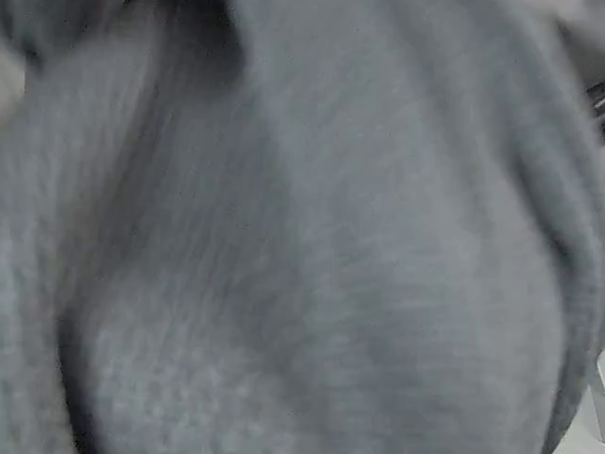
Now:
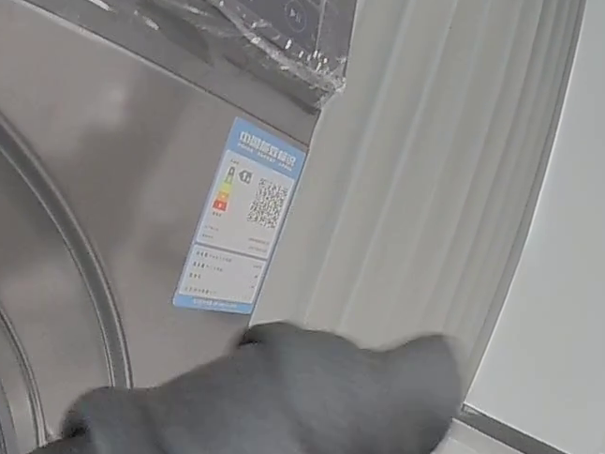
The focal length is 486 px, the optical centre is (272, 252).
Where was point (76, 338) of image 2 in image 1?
out of view
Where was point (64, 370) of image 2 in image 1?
out of view
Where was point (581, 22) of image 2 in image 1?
out of view
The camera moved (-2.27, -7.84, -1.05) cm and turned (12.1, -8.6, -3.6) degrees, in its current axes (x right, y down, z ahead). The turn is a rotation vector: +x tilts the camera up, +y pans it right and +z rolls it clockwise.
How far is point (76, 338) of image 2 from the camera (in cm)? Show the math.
In image 1: out of view, so can't triangulate
Depth by eye ≈ 23.4 cm
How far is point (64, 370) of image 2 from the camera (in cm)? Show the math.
In image 1: out of view, so can't triangulate
Depth by eye ≈ 23.5 cm
